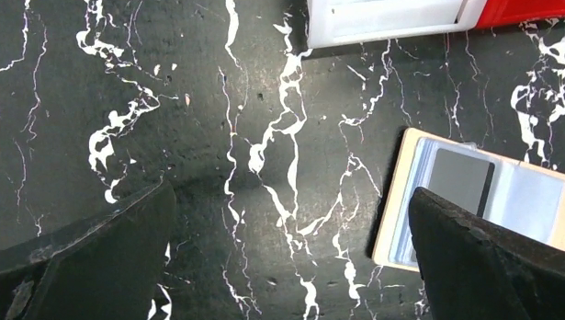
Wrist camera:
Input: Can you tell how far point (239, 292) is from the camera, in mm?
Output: 292 mm
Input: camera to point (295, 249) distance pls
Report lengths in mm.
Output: 295 mm
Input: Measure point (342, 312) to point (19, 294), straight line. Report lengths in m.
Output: 0.267 m
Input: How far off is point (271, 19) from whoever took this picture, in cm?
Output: 28.2 cm
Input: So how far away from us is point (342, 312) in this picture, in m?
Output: 0.302 m
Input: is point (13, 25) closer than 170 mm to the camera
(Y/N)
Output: N
